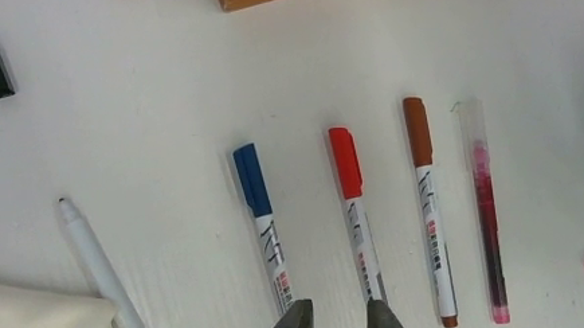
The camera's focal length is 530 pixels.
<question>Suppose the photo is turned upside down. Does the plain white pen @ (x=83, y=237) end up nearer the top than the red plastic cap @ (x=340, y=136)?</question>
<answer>Yes.</answer>
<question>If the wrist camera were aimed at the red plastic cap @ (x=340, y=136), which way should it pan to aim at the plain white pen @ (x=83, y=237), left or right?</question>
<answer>Left.</answer>
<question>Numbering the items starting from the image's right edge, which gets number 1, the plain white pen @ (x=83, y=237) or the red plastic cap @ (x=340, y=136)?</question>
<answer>The red plastic cap.</answer>
